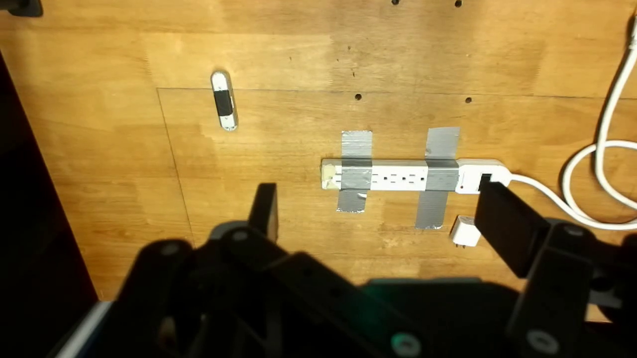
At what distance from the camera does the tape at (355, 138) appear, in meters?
The camera is 0.574 meters from the tape at (355, 138).
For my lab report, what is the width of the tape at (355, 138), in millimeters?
Something like 46 millimeters.
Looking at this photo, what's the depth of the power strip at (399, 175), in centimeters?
It's 57.0 centimeters away.
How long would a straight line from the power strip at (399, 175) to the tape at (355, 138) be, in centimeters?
roughly 9.1 centimeters
